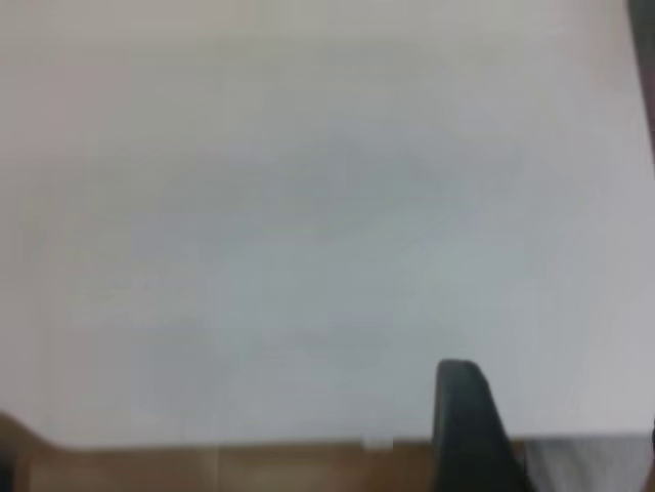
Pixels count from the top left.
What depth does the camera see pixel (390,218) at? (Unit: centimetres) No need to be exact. Looks like 43cm.
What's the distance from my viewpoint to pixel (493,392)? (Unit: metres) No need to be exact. Its depth is about 0.40m.
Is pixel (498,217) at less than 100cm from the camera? yes
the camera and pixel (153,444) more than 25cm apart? yes
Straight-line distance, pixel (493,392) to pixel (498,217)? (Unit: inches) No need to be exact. roughly 5in
